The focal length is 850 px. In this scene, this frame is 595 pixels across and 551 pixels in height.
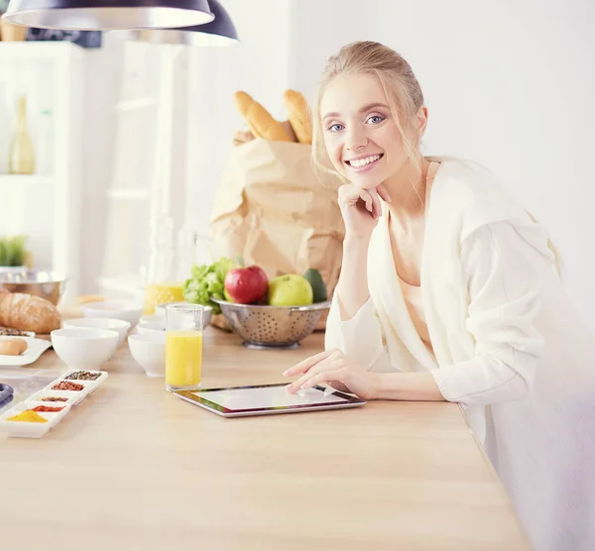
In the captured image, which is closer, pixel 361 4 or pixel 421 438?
pixel 421 438

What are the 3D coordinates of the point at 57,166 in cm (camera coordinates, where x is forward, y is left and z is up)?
(373, 105, 48)

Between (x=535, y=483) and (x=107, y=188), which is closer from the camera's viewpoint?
(x=535, y=483)

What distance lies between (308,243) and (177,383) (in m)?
0.73

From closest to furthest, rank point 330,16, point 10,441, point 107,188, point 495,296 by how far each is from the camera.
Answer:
point 10,441
point 495,296
point 330,16
point 107,188

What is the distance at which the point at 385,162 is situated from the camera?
1.59m

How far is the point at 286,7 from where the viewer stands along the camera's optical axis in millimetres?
3117

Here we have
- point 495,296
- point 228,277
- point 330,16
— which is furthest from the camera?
point 330,16

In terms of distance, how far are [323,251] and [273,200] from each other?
0.17m

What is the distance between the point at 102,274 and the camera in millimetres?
3912

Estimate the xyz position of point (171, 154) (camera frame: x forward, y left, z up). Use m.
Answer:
(3.54, 0.53, 0.50)

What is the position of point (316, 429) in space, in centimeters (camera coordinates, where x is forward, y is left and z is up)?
(121, -3, -22)

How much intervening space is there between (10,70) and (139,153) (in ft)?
2.37

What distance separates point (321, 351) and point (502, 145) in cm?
150

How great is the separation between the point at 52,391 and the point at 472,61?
2.18 metres

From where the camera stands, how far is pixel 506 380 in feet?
4.59

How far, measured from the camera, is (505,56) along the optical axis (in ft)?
9.75

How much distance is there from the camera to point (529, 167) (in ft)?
9.78

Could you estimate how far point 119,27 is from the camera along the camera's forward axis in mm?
1735

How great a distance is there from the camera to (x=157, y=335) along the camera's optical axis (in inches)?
63.6

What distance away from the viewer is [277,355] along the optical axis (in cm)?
175

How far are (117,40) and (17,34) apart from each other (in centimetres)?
43

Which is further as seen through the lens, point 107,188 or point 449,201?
point 107,188
